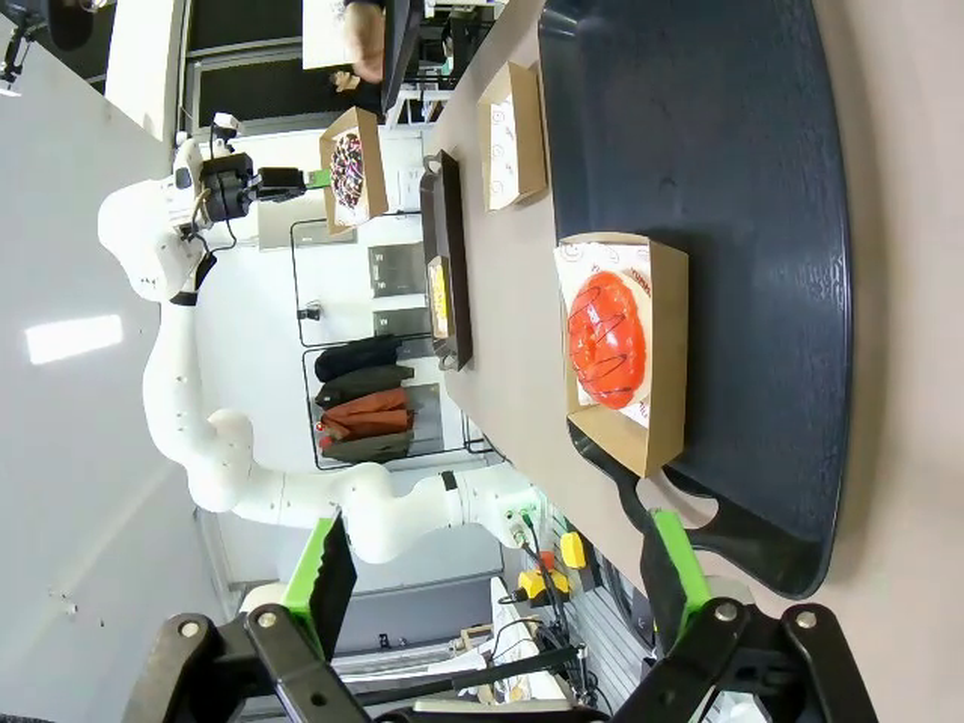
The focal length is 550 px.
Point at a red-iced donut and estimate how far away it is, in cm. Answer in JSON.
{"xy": [607, 338], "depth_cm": 34.7}
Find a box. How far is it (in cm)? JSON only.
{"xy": [509, 136], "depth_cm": 54.4}
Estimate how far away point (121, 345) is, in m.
2.864
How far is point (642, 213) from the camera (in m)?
0.345
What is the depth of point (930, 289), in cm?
15.5
